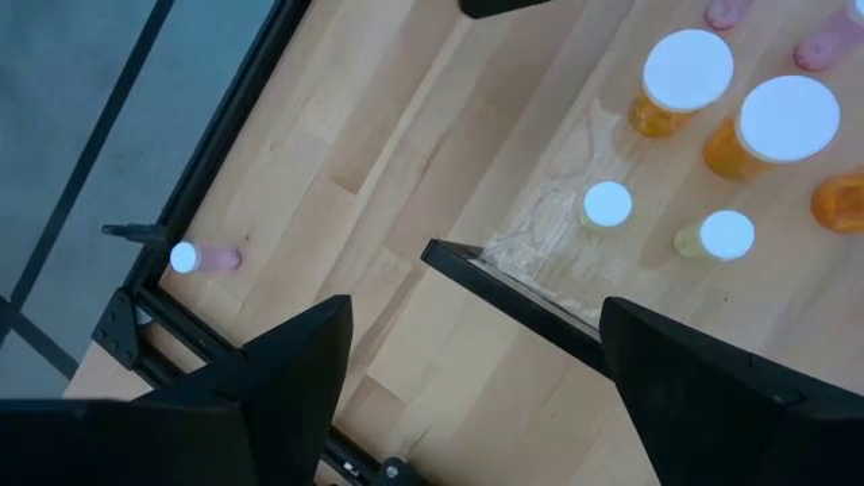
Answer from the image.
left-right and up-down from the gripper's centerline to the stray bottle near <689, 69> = right by 13.1 centimeters, up by 6.7 centimeters
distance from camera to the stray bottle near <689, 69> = 24.2 centimeters
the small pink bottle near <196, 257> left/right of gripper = left
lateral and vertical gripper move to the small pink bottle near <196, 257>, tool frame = left by 21.6 centimeters, down by 7.9 centimeters
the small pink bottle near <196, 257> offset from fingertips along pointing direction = 25.0 centimeters
